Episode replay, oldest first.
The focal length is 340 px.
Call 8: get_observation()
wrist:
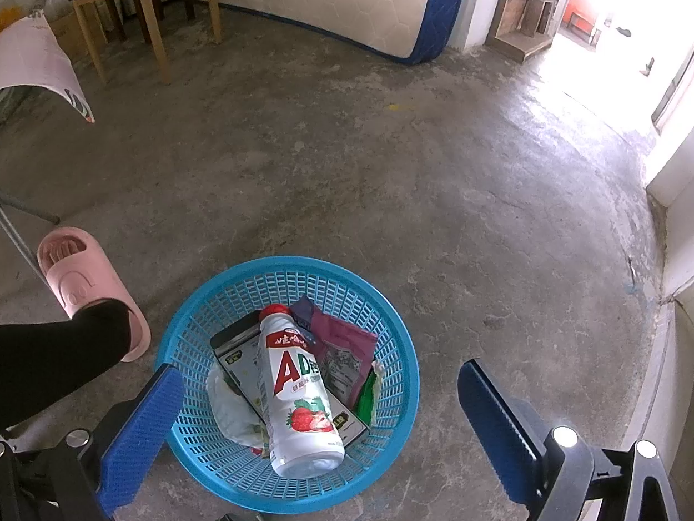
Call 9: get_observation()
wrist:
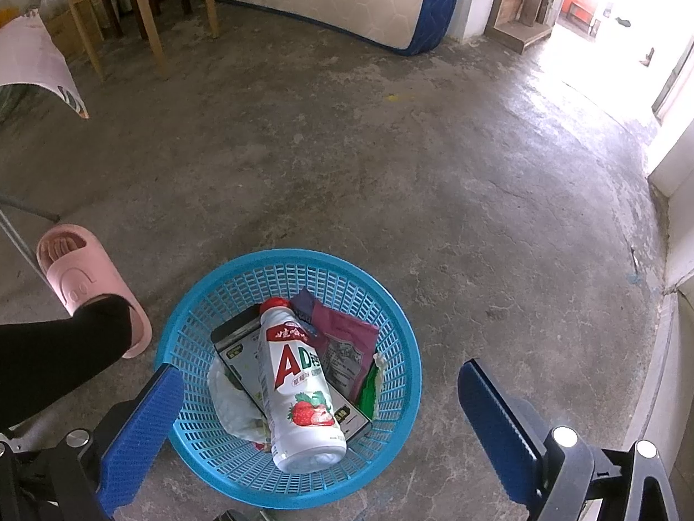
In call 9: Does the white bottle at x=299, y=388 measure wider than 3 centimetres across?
yes

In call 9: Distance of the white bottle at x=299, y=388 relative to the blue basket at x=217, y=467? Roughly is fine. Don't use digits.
eleven centimetres

